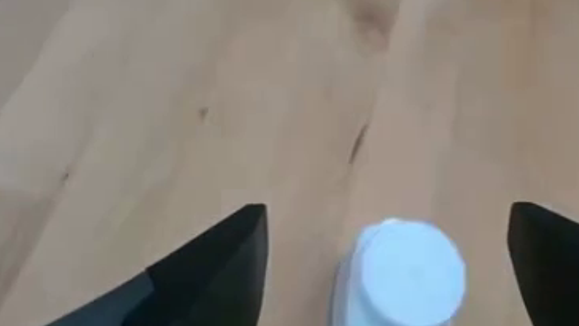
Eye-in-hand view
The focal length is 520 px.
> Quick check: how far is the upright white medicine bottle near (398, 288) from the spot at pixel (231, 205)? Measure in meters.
0.120 meters
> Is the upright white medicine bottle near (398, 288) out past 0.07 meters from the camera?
yes
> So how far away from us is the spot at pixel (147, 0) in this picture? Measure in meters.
0.324 meters
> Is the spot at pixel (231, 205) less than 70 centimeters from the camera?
yes
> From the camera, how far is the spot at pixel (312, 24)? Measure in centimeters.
32.6 centimeters
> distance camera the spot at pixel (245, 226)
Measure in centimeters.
9.5 centimeters
